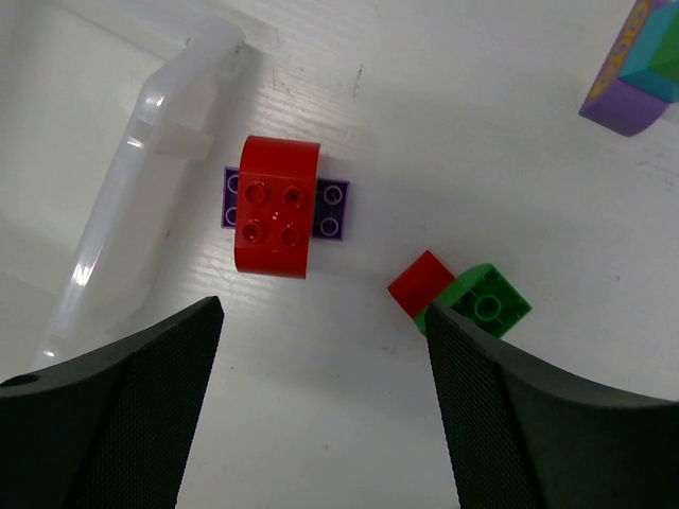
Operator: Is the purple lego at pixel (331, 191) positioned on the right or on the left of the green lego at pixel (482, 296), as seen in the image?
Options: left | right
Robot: left
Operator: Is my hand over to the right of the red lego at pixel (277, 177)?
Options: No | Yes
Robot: Yes
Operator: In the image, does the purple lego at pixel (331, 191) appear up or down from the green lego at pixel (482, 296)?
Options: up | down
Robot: up
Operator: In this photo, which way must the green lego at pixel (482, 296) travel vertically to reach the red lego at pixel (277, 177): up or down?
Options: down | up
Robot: up
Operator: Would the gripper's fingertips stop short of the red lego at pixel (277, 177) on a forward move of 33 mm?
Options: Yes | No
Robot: Yes
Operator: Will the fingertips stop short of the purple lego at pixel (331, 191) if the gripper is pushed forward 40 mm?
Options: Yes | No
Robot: Yes
